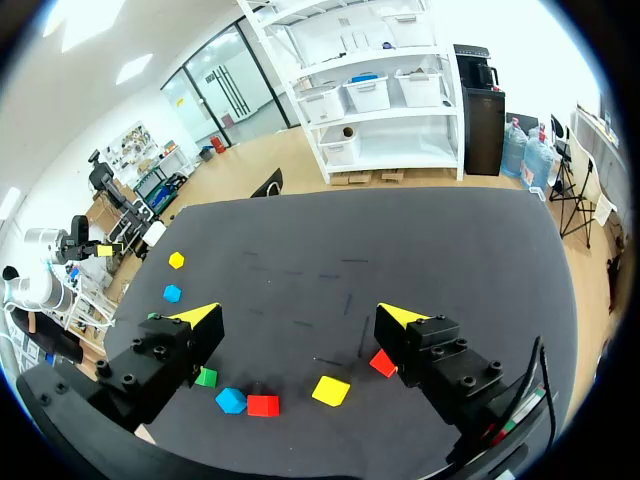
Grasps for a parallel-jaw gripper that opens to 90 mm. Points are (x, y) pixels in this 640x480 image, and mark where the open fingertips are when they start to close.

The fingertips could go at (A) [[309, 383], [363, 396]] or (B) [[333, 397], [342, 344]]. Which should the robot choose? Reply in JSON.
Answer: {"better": "A", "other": "finger_hits_object"}

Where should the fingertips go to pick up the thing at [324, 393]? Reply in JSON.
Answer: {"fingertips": [[315, 382], [355, 398]]}

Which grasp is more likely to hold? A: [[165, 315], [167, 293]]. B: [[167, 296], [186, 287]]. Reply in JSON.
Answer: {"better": "B", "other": "misses"}

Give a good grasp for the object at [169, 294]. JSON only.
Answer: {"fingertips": [[170, 306], [181, 286]]}

